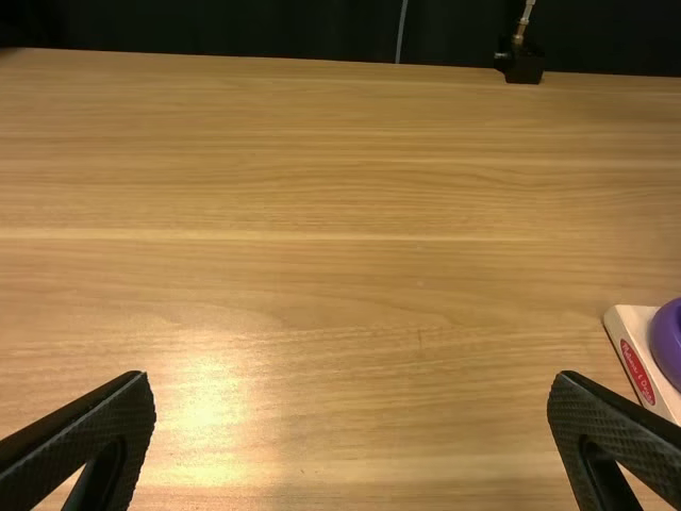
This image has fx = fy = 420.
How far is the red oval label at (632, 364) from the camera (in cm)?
22.2
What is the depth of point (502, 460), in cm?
20.1
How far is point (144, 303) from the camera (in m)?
0.26
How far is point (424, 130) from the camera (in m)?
0.44
